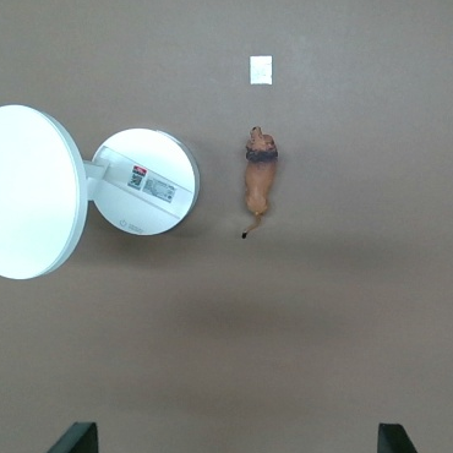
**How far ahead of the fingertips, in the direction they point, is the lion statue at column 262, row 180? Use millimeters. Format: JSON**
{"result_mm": 348}

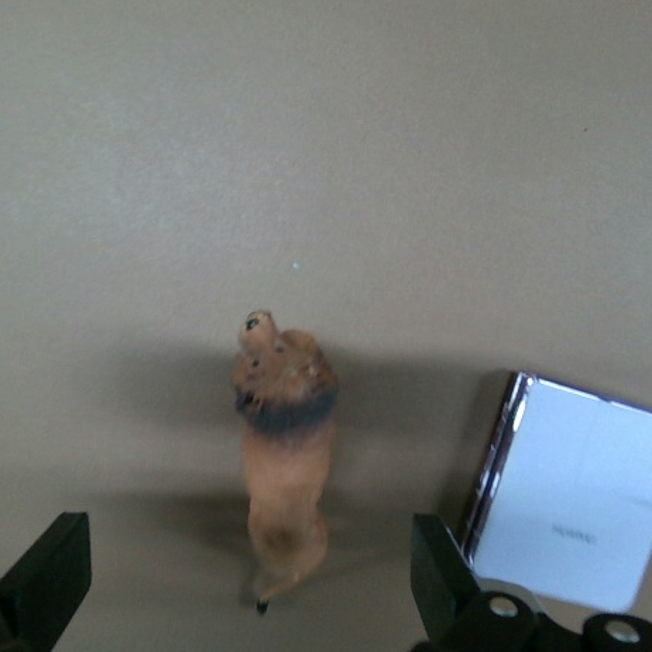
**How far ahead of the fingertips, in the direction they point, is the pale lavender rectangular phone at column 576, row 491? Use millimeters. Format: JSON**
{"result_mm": 64}

